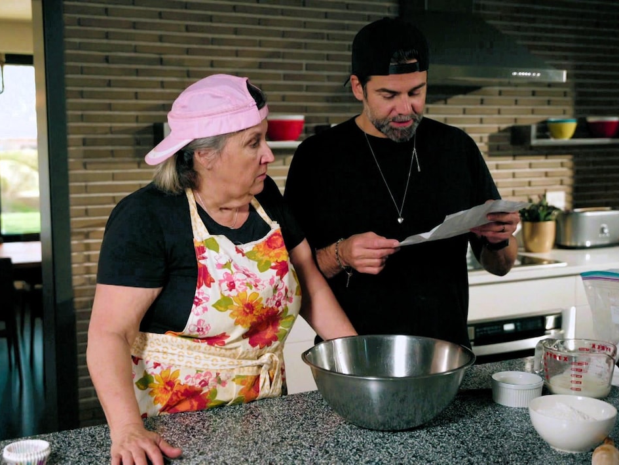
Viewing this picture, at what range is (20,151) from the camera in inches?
299

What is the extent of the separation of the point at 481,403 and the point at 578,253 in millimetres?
2730

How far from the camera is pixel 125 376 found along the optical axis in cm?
149

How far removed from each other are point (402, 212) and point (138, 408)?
99 centimetres

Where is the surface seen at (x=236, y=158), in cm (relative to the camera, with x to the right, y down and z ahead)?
(-16, -16, 164)

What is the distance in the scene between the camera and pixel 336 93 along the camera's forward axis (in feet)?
12.6

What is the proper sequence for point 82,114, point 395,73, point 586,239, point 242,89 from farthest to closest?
1. point 586,239
2. point 82,114
3. point 395,73
4. point 242,89

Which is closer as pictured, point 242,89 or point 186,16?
point 242,89

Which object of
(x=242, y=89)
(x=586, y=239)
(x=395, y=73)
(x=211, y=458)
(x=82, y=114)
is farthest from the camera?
(x=586, y=239)

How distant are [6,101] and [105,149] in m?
4.50

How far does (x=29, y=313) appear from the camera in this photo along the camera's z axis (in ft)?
21.9

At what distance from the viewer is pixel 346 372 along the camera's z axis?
1.63m

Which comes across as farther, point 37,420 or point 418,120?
point 37,420

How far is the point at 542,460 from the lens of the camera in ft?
4.31

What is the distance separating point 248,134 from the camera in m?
1.64

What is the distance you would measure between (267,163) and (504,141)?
292 cm

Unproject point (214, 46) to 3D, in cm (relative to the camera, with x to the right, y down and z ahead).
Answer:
(-45, -89, 356)

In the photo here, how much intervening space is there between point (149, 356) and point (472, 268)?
2588 millimetres

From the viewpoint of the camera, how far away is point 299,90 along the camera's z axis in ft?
12.3

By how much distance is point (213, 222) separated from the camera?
170 cm

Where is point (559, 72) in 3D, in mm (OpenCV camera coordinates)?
(1222, -782, 3611)

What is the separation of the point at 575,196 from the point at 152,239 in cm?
357
